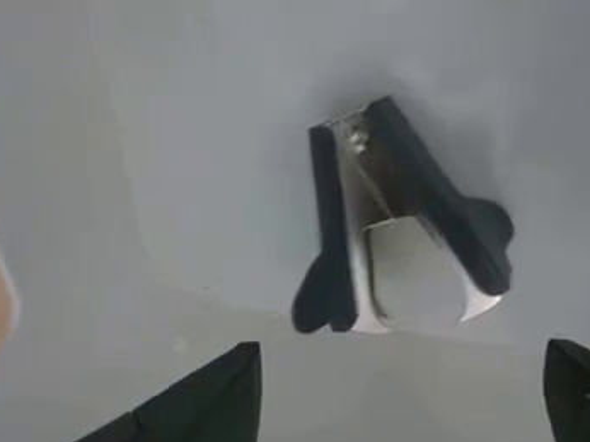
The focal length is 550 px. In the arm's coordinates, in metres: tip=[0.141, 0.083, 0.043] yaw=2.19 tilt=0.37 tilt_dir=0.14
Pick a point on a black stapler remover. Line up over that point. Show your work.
Black stapler remover: pixel (384, 183)
Going straight down, the gripper lands at: (423, 262)
Gap right in the picture ≈ -0.011 m
Gap up in the picture ≈ 0.018 m
Picture right, in the arm's axes = (cos(yaw), sin(yaw)) = (cos(2.19), sin(2.19)) = (-0.580, 0.814)
Picture up, in the arm's axes = (-sin(yaw), cos(yaw)) = (-0.814, -0.580)
Move = gap right * picture right + gap up * picture up = -0.011 * (-0.580, 0.814) + 0.018 * (-0.814, -0.580) = (-0.008, -0.019) m
New position = tip + move = (0.141, 0.083) + (-0.008, -0.019) = (0.133, 0.064) m
Length of the move = sqrt((-0.008)^2 + (-0.019)^2) = 0.021 m
Lined up to begin with (within 0.02 m)? 0.021 >= 0.02, so no
